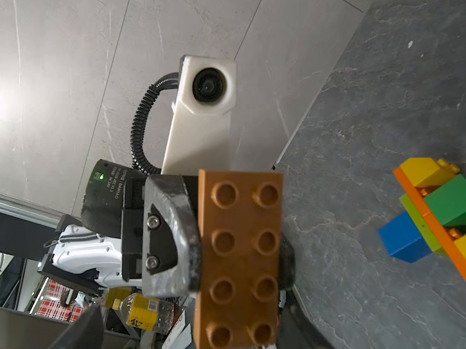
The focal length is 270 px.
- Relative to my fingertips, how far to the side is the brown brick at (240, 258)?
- Right by 1.6 cm.
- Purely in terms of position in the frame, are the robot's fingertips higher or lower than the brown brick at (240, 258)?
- Lower.
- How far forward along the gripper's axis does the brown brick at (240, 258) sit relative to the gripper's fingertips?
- 1.3 cm.
